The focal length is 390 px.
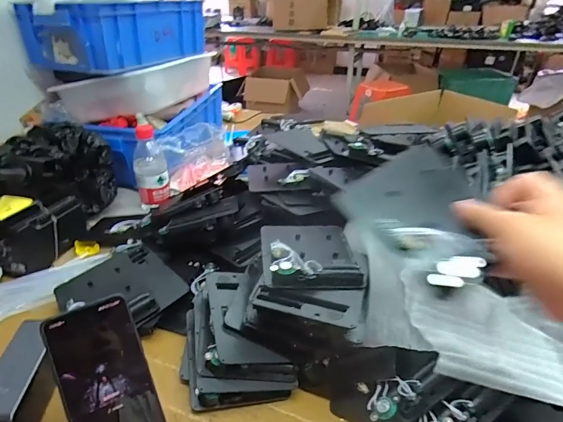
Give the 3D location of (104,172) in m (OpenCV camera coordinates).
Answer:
(-0.370, -0.080, 0.775)

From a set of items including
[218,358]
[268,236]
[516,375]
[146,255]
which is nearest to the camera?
[516,375]

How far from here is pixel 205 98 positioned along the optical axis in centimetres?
104.8

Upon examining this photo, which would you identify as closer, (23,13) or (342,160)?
(342,160)

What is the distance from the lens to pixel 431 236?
33.2cm

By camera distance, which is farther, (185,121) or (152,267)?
(185,121)

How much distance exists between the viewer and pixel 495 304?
1.416ft

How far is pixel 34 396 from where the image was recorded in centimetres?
38.2

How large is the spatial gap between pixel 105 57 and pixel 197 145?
25.1 centimetres

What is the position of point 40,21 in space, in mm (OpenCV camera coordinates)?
(-497, -392, 752)

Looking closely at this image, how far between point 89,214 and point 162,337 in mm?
365

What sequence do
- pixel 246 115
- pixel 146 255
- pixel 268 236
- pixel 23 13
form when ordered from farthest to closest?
pixel 246 115 → pixel 23 13 → pixel 146 255 → pixel 268 236

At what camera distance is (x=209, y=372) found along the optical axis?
418 millimetres

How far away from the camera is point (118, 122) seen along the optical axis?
2.678 ft

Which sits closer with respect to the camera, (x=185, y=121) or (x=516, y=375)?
(x=516, y=375)

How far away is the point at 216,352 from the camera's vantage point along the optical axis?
0.411 metres

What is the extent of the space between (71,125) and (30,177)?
0.181 meters

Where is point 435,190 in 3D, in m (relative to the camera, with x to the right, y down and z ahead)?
(0.142, -0.019, 0.375)

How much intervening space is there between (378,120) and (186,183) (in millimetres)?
2036

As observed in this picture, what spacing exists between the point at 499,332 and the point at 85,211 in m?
0.675

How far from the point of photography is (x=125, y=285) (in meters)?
0.526

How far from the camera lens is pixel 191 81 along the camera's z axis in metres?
0.991

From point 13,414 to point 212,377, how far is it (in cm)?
19.4
